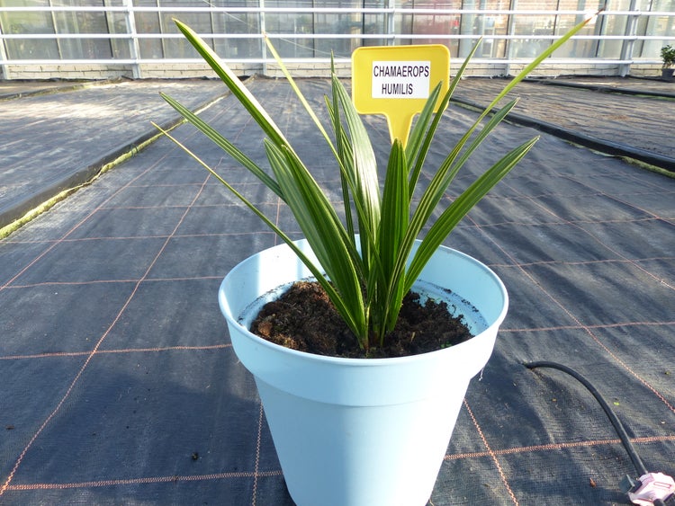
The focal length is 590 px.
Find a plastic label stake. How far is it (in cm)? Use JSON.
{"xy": [398, 82], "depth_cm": 56.8}
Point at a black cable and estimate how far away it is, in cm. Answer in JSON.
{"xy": [604, 407], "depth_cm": 52.2}
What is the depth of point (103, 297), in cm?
74.6
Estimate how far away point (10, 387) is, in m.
0.578
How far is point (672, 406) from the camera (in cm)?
54.5
